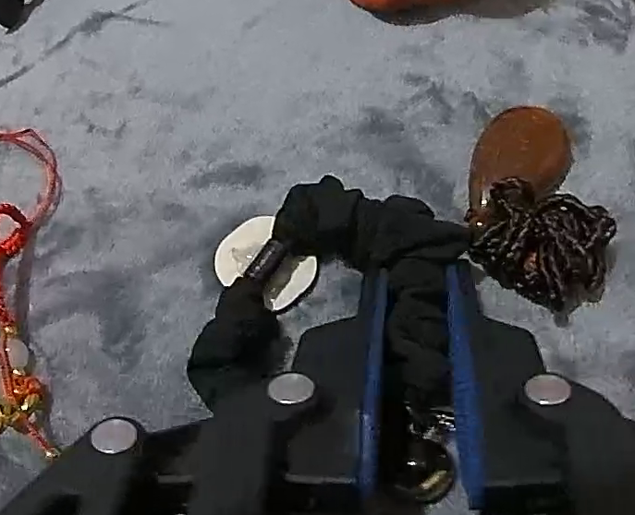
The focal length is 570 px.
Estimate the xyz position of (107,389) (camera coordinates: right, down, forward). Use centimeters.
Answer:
(-5.0, 3.3, 12.8)

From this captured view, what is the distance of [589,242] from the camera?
117 millimetres

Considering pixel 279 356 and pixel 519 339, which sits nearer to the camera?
pixel 519 339

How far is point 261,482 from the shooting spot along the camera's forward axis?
0.07 meters

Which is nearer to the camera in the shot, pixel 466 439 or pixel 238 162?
pixel 466 439

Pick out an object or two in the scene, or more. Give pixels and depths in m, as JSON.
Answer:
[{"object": "white charm", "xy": [243, 247], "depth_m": 0.141}, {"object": "grey blanket", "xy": [225, 71], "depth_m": 0.180}]

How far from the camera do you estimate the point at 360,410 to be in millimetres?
79

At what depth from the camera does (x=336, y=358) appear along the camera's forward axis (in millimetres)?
89

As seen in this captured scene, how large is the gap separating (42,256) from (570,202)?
0.14 m

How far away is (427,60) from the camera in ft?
0.55

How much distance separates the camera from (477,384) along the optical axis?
80 millimetres

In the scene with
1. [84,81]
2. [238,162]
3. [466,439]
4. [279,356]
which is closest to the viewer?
[466,439]

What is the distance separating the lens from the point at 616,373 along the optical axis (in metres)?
0.11

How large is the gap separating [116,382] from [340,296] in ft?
0.19

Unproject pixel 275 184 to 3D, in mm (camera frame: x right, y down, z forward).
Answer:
(-11, -20, 154)

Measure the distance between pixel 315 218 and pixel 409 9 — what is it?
9.5cm

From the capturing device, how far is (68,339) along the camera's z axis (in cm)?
13.7

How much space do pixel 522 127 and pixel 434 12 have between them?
0.07 m
